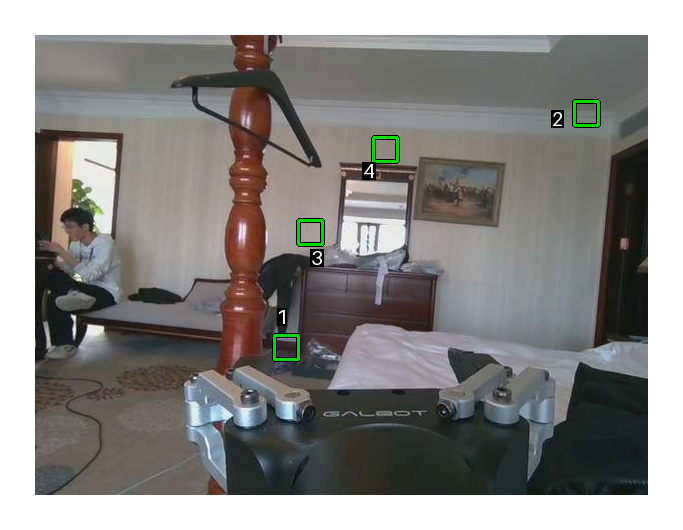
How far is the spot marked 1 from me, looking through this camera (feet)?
11.6 ft

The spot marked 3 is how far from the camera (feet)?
12.5 ft

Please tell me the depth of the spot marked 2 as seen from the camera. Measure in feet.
11.6 ft

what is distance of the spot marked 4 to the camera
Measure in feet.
12.3 ft

